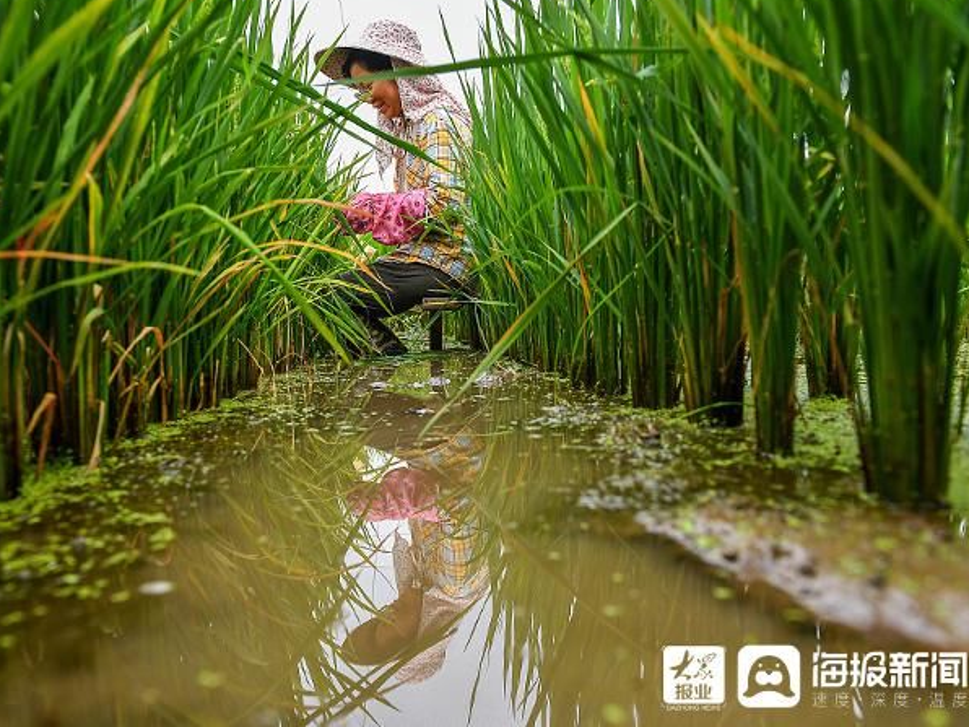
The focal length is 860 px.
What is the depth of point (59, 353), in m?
1.229
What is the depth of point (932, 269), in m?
0.998
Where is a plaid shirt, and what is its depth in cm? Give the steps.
Pixel: (438, 197)
Edges: (431, 113), (444, 272)
Size in the image = √((444 - 431)² + (272 - 113)²) = 160 px
Actual size ≈ 58.5 cm
Depth = focal length × actual size / size in the image = 860 × 58.5 / 160 = 314.4 cm
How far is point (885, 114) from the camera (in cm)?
100.0
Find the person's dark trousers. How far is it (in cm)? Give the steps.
Pixel: (395, 295)
Edges: (355, 313), (447, 274)
Size in the image = √((447 - 355)² + (313 - 274)²) = 100 px
Actual size ≈ 35.0 cm
Depth = focal length × actual size / size in the image = 860 × 35.0 / 100 = 301.0 cm
